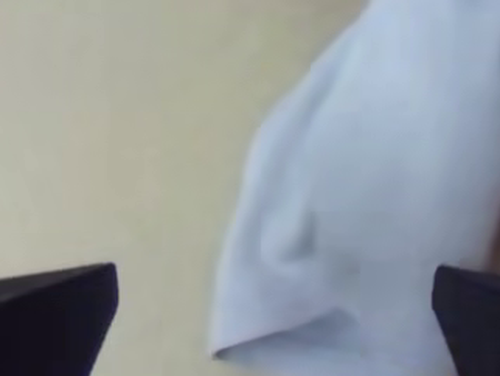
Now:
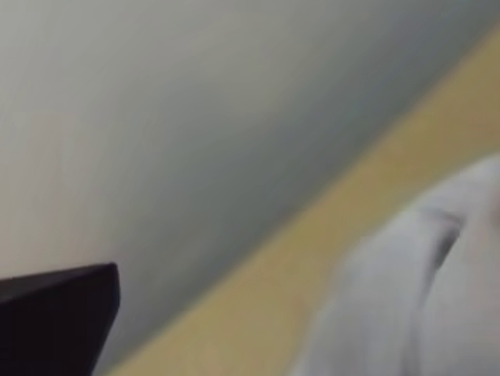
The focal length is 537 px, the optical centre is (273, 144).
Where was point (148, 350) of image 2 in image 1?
out of view
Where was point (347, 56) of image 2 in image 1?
out of view
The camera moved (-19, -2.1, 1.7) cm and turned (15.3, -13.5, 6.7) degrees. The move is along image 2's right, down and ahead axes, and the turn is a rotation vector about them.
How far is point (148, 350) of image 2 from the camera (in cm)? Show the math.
Match in image 1: out of view, so can't triangulate
Depth ≈ 43.1 cm
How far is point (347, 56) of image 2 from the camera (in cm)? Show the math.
Match in image 1: out of view, so can't triangulate
Depth ≈ 50.9 cm
